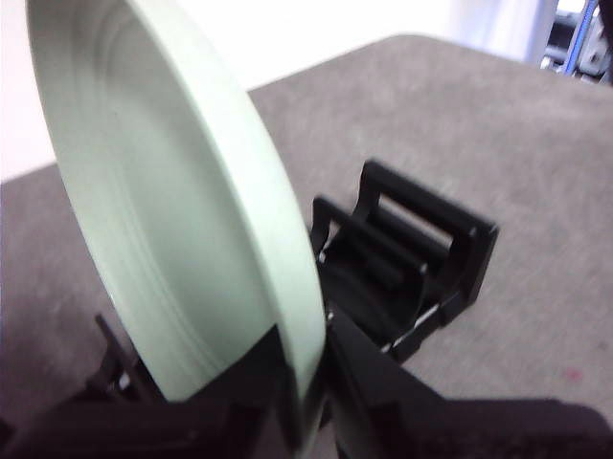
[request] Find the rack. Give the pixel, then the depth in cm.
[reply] (x=407, y=259), 27.0 centimetres
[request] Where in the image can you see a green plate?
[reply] (x=181, y=209)
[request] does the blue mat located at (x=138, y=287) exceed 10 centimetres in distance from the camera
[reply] Blue mat not found.
